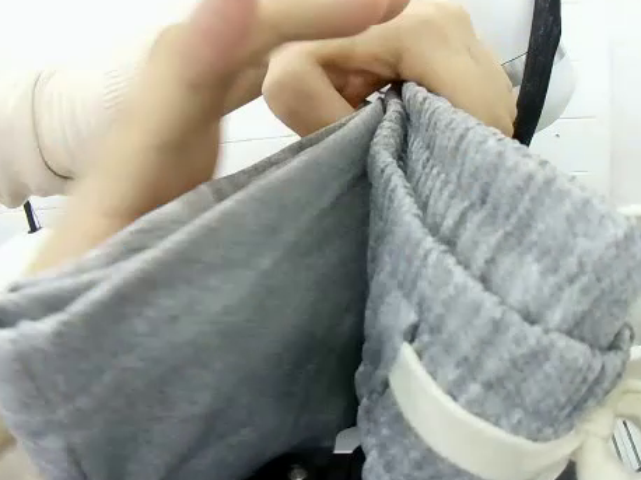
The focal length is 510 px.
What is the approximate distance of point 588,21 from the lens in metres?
1.314

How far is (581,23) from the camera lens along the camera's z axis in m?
1.323

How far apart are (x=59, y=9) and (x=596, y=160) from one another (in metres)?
2.044

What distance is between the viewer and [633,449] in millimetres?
624

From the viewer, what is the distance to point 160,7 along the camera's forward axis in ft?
5.217

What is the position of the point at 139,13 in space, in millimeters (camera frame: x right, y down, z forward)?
(-660, -804, 1609)

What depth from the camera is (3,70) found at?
5.892 ft

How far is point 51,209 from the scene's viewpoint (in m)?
2.008

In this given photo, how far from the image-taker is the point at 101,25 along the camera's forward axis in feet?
5.415

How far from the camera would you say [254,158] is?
5.599ft

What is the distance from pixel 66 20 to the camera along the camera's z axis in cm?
166.3

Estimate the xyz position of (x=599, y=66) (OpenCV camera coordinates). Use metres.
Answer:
(0.874, -0.550, 1.358)

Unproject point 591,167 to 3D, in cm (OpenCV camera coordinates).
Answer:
(88.5, -23.9, 148.1)
